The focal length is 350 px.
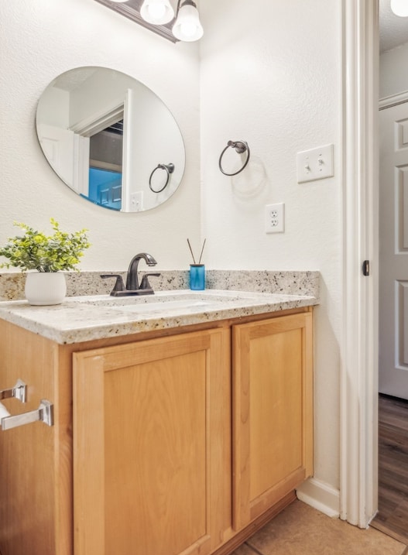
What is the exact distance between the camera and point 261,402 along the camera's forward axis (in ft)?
3.47

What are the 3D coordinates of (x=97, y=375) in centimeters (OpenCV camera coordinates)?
(-21, 19, 69)

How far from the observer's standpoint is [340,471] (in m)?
1.22

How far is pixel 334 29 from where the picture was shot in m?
1.24

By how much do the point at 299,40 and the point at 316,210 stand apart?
26.3 inches

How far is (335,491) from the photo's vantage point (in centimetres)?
123

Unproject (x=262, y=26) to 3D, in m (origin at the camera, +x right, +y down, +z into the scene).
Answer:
(0.25, -1.05, 1.46)

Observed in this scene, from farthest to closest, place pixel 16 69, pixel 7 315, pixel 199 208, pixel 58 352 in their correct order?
1. pixel 199 208
2. pixel 16 69
3. pixel 7 315
4. pixel 58 352

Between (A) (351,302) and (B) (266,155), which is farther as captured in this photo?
(B) (266,155)

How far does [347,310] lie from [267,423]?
46 centimetres

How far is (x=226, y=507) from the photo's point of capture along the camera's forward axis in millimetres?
966

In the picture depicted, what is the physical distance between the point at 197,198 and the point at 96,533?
4.54 feet

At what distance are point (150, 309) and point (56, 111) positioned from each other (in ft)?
2.59

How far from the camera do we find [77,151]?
131 centimetres

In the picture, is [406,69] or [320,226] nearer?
[320,226]

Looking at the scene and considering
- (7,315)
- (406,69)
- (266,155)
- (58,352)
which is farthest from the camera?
(406,69)

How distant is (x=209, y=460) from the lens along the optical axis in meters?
0.91

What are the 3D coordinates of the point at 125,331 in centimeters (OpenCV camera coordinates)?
(-16, 11, 72)

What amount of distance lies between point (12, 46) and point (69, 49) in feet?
0.68

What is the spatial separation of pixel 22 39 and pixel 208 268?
1.12 meters

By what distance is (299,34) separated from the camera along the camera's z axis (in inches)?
52.7

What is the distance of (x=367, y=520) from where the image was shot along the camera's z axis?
1.19m
